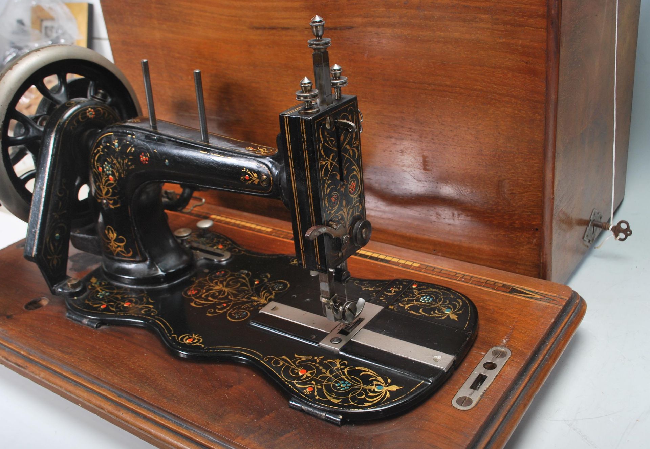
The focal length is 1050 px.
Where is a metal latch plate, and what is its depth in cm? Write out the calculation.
Position in the image: (481, 378)
Edges: (457, 408), (505, 347)
Apparent span = √((505 − 457)² + (408 − 347)²) = 78 px
Actual span ≈ 5.2 cm
Distance = focal length × actual span / apparent span = 1050 × 5.2 / 78 = 70.0 cm
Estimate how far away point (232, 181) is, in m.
0.758
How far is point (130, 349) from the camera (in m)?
0.778
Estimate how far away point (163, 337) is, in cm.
77.5
